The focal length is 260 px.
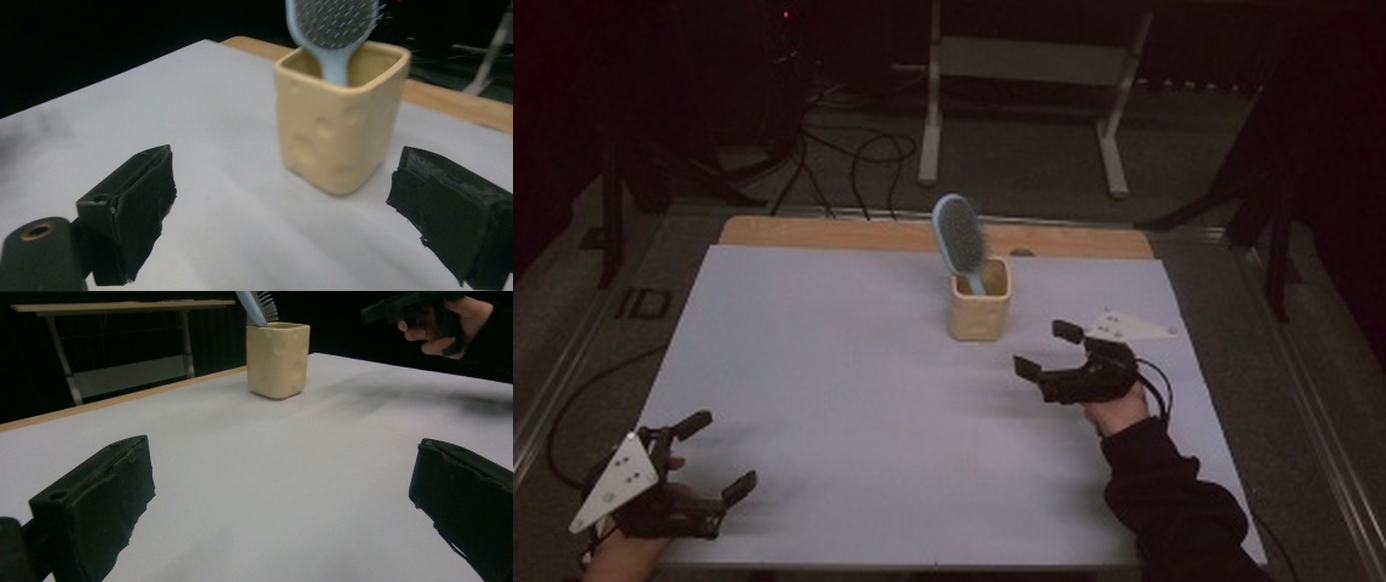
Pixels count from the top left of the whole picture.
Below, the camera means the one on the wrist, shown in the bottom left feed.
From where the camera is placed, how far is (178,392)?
0.48m

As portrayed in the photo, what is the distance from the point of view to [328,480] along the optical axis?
25.0 centimetres

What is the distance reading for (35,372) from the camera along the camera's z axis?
1526mm

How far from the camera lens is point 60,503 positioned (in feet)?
0.18

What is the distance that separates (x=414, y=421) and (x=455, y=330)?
144mm

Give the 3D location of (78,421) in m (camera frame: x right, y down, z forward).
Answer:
(-0.253, -0.022, 0.369)

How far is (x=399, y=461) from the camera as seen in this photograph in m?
0.28

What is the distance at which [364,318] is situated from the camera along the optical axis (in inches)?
15.76

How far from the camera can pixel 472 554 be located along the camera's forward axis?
0.232 ft

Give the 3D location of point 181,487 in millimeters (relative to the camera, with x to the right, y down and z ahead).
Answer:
(-68, 47, 241)

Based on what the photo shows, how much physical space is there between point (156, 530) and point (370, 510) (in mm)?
171

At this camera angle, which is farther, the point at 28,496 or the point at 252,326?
the point at 252,326

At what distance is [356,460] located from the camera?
11.03 inches

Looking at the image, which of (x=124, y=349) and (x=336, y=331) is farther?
(x=124, y=349)

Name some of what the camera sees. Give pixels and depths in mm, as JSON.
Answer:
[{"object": "cream square cup", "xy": [277, 359], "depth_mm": 400}, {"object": "light blue hairbrush", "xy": [256, 305], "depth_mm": 399}]

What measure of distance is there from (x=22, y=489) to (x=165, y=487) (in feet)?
0.43

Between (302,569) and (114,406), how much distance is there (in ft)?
1.25

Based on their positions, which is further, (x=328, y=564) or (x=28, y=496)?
(x=28, y=496)
